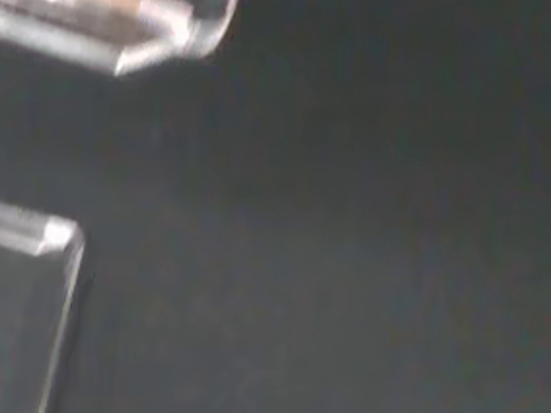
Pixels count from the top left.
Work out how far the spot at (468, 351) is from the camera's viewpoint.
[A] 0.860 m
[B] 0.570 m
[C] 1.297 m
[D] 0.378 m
D
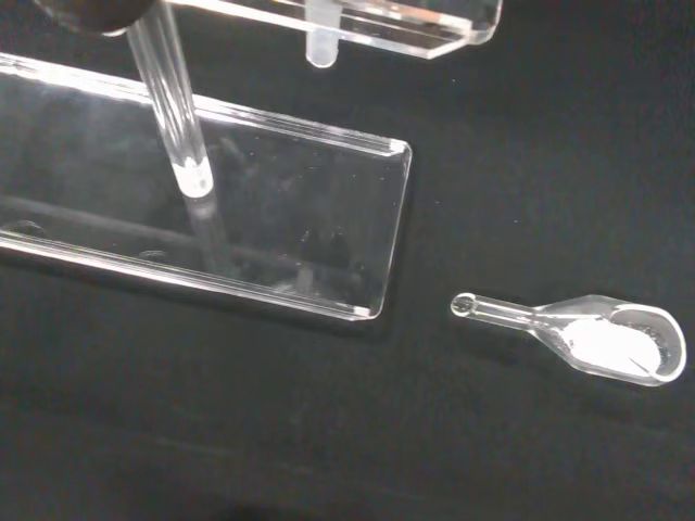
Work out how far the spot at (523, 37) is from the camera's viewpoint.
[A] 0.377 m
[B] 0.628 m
A
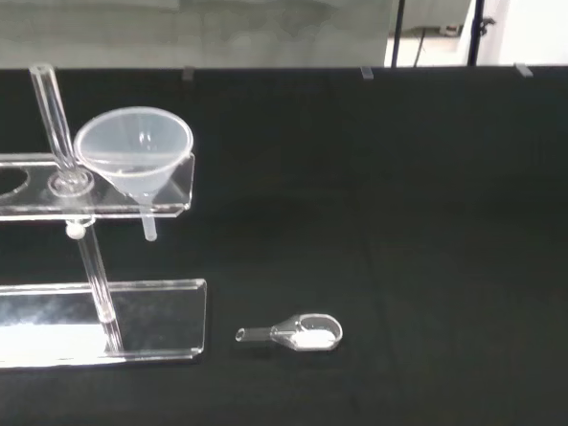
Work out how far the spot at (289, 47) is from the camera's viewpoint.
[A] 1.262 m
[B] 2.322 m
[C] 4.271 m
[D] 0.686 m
A
